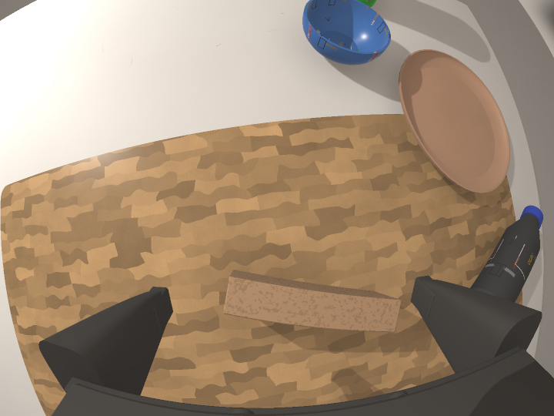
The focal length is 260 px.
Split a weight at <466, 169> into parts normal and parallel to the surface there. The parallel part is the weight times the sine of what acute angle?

approximately 0 deg

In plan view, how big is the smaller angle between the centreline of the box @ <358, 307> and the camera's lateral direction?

approximately 11 deg

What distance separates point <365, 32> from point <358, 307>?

approximately 0.261 m

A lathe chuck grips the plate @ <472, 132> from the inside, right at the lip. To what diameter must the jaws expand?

approximately 0.170 m

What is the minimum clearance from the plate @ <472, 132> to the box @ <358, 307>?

approximately 0.123 m

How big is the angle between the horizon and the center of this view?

approximately 80 deg

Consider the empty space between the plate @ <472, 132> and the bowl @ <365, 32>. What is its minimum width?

approximately 0.027 m

